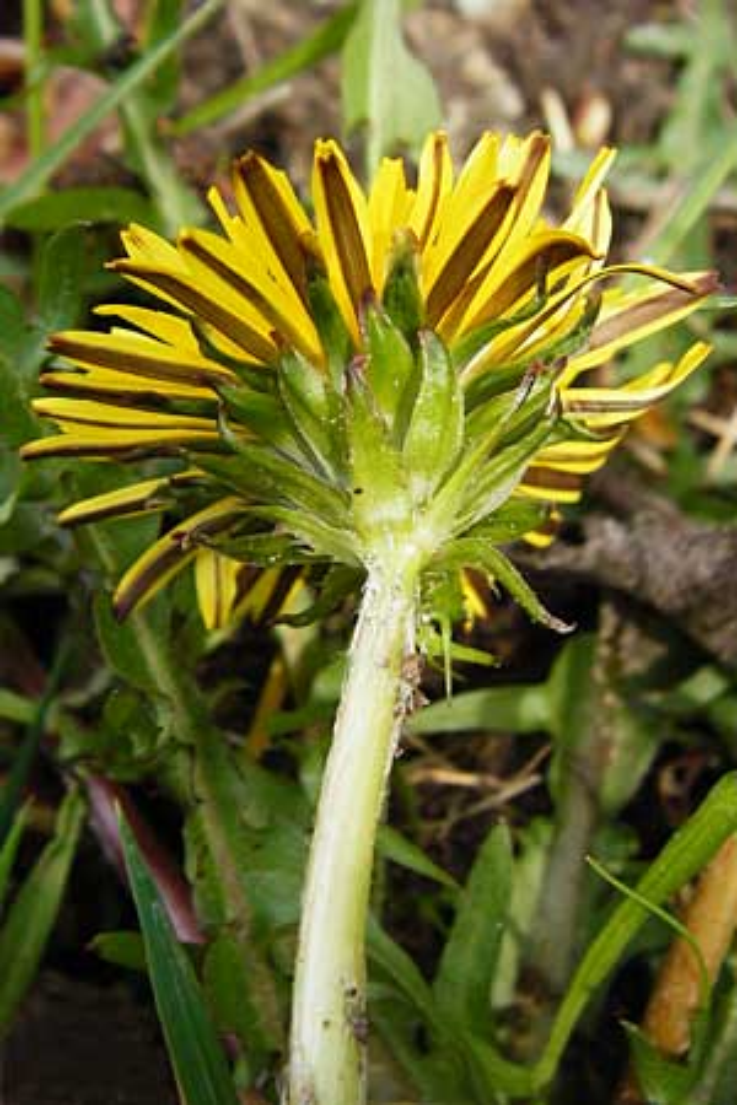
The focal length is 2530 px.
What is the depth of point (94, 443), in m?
0.149
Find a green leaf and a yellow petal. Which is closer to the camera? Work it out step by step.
Green leaf: at (475, 939), depth ≈ 16.2 cm
Yellow petal: at (342, 232), depth ≈ 13.8 cm
Compare the depths: 13.8 < 16.2
Answer: yellow petal
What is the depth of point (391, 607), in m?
0.141
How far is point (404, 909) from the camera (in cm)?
17.9
